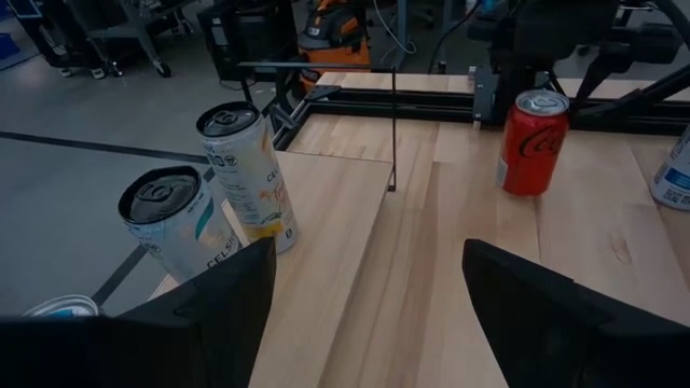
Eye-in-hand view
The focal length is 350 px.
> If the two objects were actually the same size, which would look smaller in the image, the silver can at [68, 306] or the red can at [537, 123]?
the red can
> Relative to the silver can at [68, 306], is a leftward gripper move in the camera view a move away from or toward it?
toward
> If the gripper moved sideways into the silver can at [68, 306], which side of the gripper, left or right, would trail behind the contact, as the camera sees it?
right
